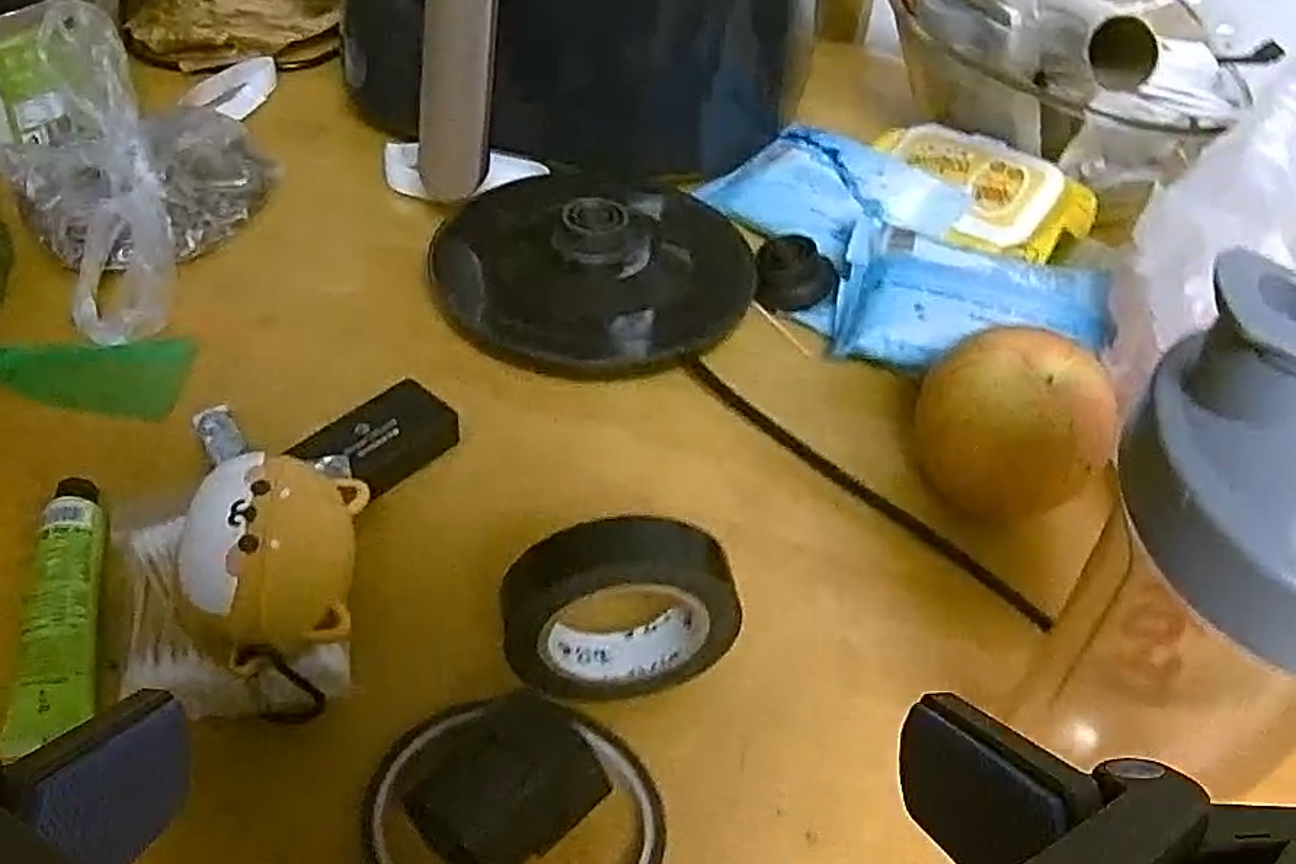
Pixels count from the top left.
**Moving your eyes upward from the bottom of the picture, which do you hit first: the green tube at pixel (x=54, y=693) or the black tape roll at pixel (x=669, y=562)?**
the green tube

**Would a gripper entering from the right border of the photo reach the green tube at pixel (x=54, y=693) sooner than one entering from the left border?**
no

**Which side of centre, left or right, is the only one the green tube at pixel (x=54, y=693) is absent from?**
right

